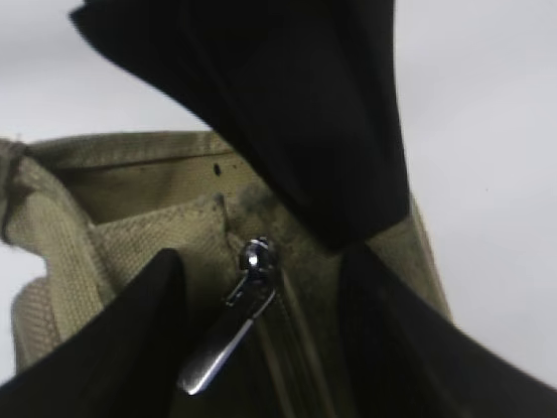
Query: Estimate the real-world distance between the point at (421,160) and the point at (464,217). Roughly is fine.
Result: About 46 millimetres.
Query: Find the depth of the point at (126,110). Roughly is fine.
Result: About 333 millimetres.
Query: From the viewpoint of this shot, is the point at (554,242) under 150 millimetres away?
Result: No.
